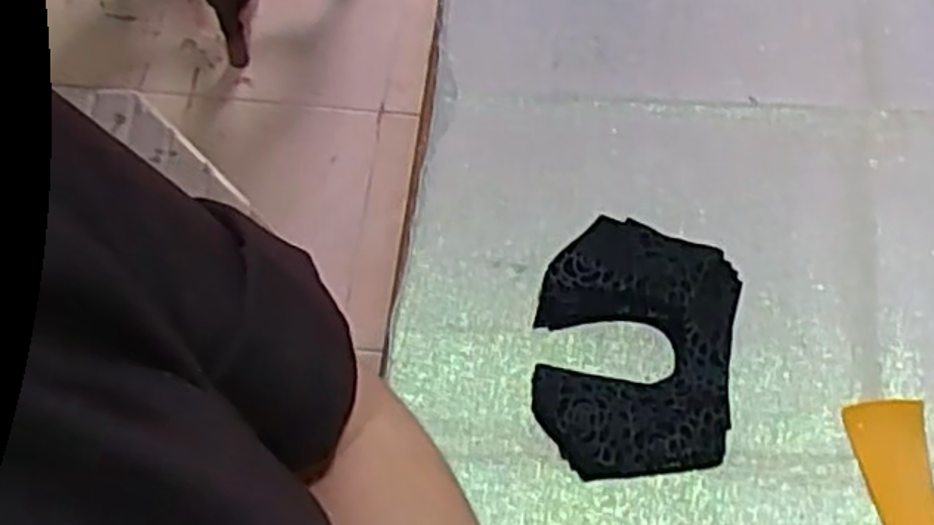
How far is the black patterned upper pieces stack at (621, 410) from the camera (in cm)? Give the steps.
Opposite edges: (632, 219), (632, 478)
Physical span ≈ 16.7 cm
Span in the image = 478 - 219 = 259 px
Focal length ≈ 970 px
Depth = focal length * physical span / span in the image = 970 * 16.7 / 259 = 62.5 cm
